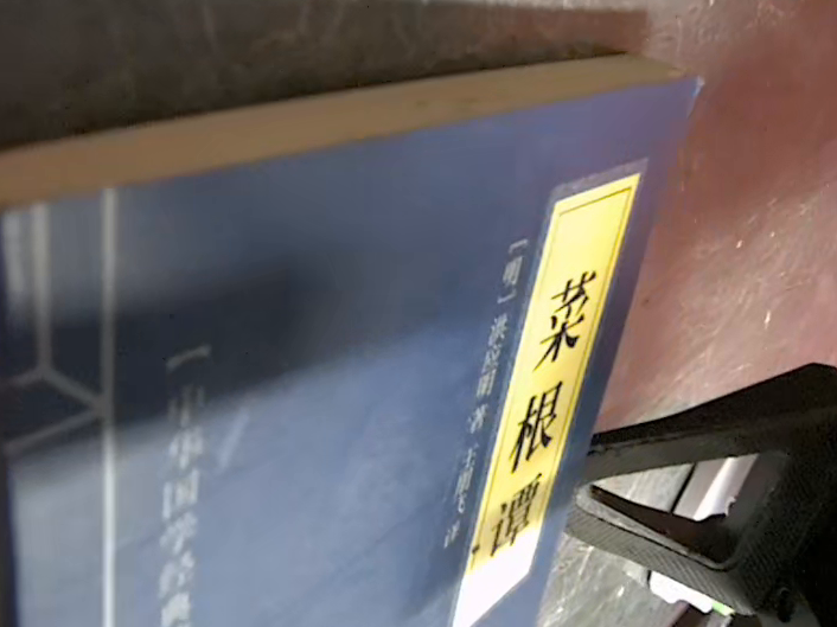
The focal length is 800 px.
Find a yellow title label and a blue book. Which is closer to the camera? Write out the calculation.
Yellow title label: at (587, 222), depth ≈ 13.5 cm
Blue book: at (287, 315), depth ≈ 8.4 cm
Depths: 8.4 < 13.5
Closer: blue book
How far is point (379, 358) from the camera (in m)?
0.10
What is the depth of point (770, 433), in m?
0.20
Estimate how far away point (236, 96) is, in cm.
8.7
